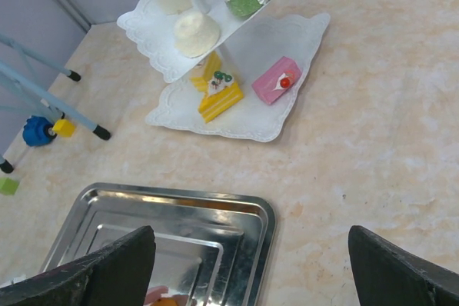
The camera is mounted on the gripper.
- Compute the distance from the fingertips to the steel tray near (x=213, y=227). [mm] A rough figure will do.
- About 285 mm.
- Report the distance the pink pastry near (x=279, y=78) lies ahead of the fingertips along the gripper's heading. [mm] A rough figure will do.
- The pink pastry near (x=279, y=78): 333 mm.
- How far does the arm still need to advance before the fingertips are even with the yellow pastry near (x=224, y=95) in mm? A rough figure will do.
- Looks like 345 mm.
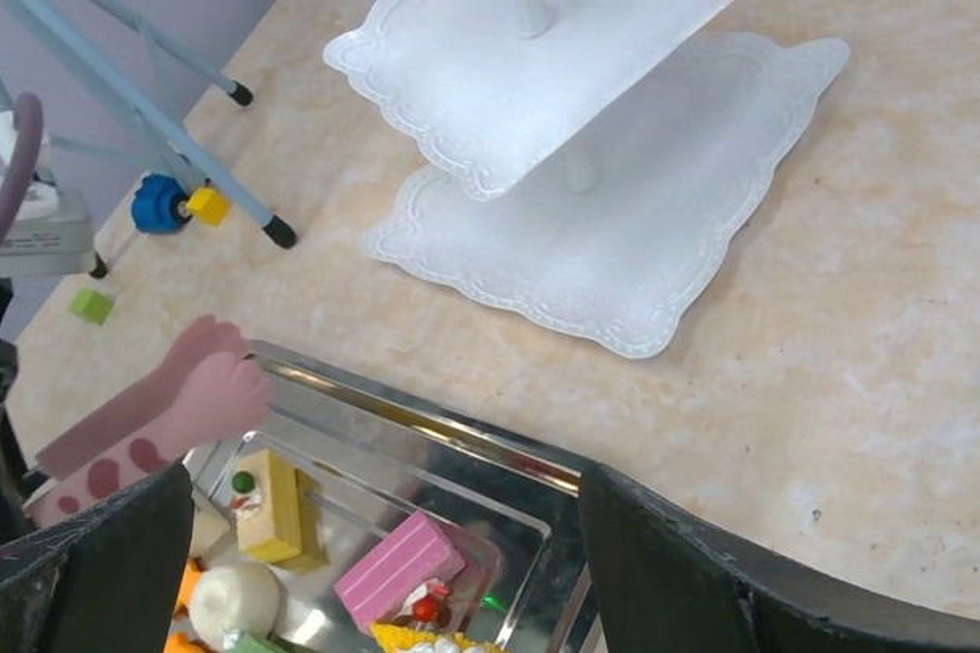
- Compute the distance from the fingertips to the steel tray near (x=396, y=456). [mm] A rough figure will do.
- About 295 mm.
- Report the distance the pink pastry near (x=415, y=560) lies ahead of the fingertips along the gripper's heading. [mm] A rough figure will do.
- The pink pastry near (x=415, y=560): 88 mm.
